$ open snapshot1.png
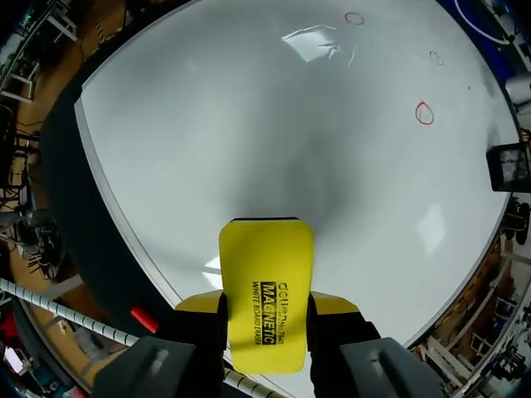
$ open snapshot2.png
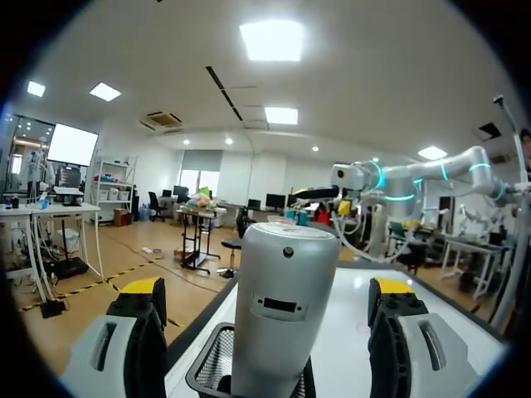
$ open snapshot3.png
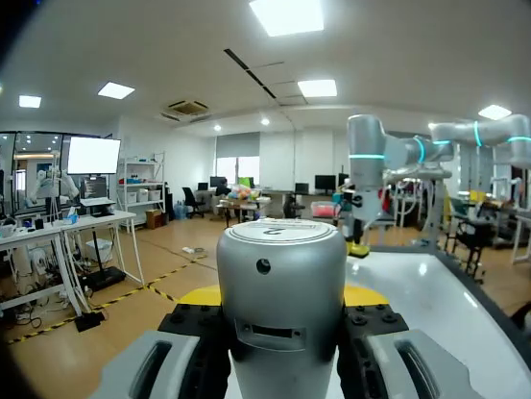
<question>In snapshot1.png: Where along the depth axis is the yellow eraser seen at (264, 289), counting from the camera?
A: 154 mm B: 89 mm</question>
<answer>B</answer>
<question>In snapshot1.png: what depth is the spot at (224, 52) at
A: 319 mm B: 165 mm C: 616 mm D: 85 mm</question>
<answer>B</answer>
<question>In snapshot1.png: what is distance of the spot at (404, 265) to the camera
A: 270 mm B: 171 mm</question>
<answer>B</answer>
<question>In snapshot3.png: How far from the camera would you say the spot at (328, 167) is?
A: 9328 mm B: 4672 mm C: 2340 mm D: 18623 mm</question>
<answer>B</answer>
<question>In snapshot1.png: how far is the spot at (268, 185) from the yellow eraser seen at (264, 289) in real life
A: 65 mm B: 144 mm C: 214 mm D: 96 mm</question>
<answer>D</answer>
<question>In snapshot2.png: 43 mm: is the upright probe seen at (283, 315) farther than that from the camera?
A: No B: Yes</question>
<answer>B</answer>
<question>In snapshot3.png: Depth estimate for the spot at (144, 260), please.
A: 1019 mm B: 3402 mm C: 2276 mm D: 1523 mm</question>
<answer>C</answer>
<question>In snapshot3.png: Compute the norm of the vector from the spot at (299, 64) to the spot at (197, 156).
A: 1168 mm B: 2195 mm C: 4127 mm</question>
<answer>C</answer>
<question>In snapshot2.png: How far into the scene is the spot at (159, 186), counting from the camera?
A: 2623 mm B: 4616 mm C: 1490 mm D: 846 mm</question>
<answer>B</answer>
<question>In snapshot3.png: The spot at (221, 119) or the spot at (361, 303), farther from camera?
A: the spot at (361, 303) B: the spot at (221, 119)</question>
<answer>B</answer>
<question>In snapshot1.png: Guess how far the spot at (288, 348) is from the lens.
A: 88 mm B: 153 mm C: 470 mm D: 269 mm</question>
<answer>A</answer>
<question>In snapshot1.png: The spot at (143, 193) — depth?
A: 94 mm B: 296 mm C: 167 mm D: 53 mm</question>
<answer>C</answer>
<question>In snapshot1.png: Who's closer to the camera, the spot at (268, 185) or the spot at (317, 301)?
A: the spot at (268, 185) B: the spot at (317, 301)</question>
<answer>B</answer>
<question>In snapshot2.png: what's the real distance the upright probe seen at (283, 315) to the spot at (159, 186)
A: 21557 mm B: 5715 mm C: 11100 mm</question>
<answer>B</answer>
